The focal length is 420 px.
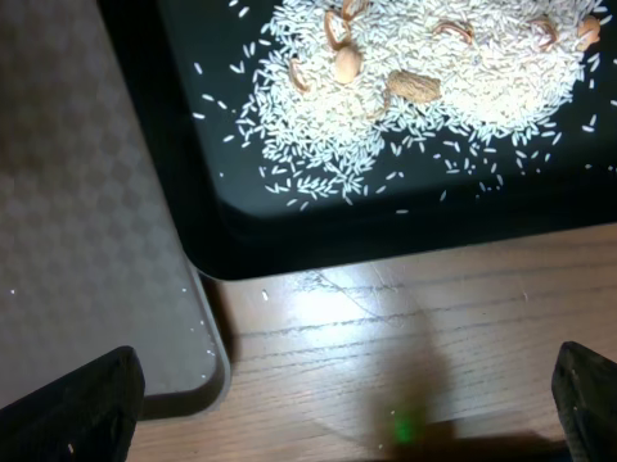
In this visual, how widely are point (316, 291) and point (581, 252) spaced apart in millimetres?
165

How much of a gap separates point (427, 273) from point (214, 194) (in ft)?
0.462

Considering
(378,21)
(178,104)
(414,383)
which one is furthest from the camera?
(414,383)

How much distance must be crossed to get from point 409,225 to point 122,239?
0.599 feet

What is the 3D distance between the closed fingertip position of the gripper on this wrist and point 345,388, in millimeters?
218

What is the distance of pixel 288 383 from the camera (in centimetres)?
30.3

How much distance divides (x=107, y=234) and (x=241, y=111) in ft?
0.401

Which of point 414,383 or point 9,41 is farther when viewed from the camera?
point 414,383

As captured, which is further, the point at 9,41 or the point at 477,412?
the point at 477,412

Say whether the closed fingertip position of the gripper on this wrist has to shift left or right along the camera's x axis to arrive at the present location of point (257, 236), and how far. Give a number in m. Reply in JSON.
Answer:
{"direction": "left", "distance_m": 0.038}

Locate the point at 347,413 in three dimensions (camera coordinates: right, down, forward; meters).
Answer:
(0.029, 0.135, 0.305)

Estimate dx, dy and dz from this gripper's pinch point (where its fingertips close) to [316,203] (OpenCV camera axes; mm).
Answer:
(-1, -51, 156)

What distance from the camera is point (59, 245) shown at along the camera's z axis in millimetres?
287

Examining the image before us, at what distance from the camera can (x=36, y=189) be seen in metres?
0.274

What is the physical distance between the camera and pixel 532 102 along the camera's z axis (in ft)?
0.693

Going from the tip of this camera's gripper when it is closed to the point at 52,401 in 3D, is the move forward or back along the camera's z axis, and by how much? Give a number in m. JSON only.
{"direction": "back", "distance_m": 0.023}

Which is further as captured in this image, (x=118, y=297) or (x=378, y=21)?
(x=118, y=297)

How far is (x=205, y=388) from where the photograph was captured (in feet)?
1.017

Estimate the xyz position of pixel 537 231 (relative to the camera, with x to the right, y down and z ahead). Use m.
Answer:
(0.117, 0.000, 0.204)

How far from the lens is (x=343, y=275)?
26.7cm

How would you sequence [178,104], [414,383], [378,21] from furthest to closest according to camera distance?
[414,383] → [178,104] → [378,21]

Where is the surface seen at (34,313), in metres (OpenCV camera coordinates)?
(-0.195, 0.059, 0.310)

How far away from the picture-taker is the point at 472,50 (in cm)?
20.6

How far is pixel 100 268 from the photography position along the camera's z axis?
28.9cm

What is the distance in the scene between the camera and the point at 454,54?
0.208m

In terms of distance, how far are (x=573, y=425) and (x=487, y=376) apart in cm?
21.4

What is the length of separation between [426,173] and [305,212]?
75 mm
